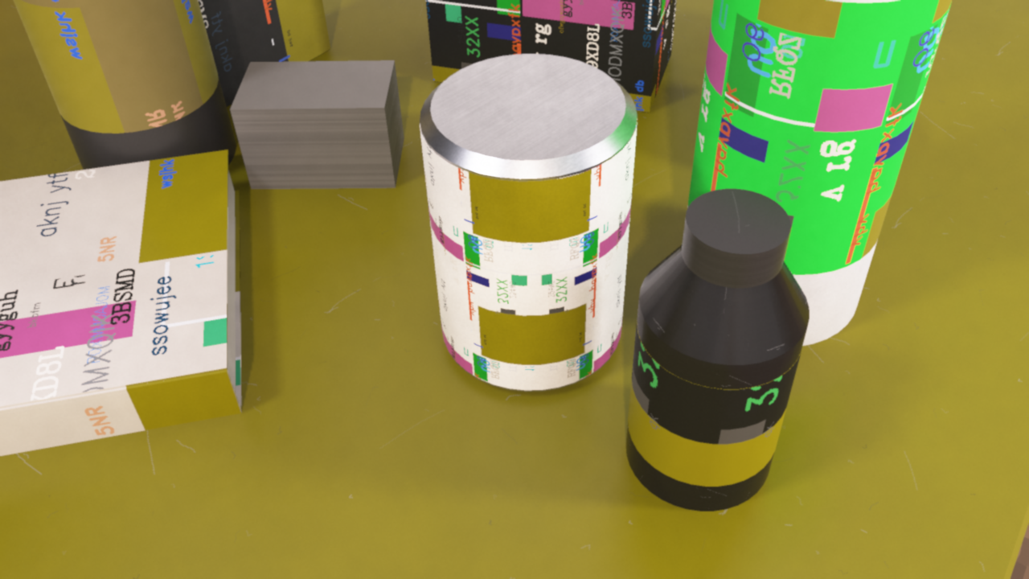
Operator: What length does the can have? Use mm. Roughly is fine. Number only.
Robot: 125
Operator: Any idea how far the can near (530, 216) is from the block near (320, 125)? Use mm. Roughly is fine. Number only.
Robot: 176
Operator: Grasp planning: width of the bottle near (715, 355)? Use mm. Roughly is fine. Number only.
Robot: 50
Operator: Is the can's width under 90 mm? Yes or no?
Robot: yes
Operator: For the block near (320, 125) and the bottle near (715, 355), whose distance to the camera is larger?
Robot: block
